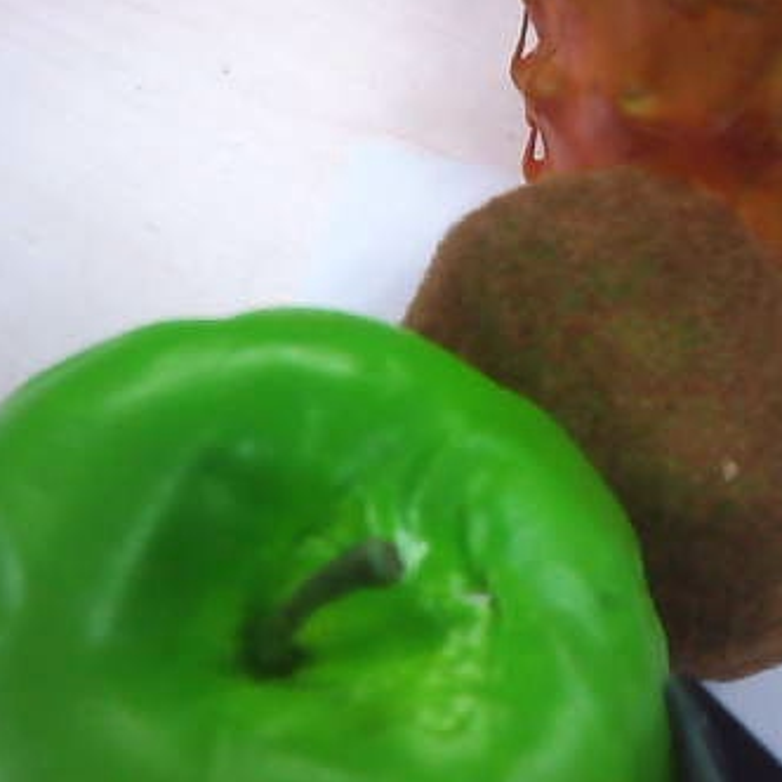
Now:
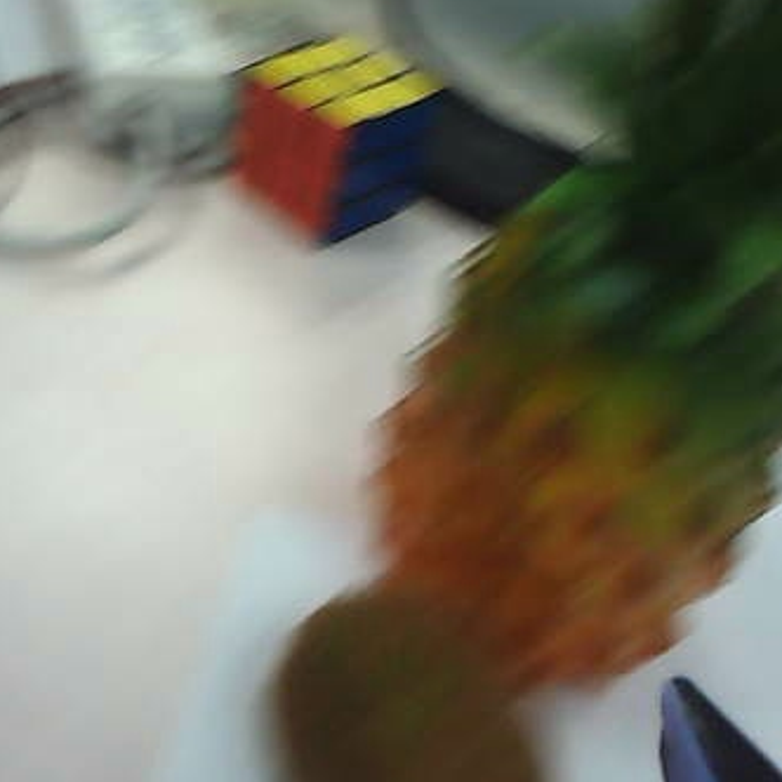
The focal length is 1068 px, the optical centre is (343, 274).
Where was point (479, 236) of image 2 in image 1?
out of view
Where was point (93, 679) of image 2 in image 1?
hidden
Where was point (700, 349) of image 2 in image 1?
out of view
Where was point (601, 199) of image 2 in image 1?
out of view
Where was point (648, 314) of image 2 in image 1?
out of view
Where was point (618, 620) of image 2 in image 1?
out of view
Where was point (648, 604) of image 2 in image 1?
out of view
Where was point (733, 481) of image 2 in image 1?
out of view
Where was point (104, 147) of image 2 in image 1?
out of view
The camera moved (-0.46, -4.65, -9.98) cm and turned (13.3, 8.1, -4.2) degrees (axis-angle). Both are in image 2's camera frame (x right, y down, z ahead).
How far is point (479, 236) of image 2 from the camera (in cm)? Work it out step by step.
Match in image 1: out of view, so can't triangulate
Depth ≈ 47.0 cm
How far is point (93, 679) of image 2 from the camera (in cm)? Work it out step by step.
Match in image 1: hidden, so can't triangulate
Depth ≈ 26.7 cm
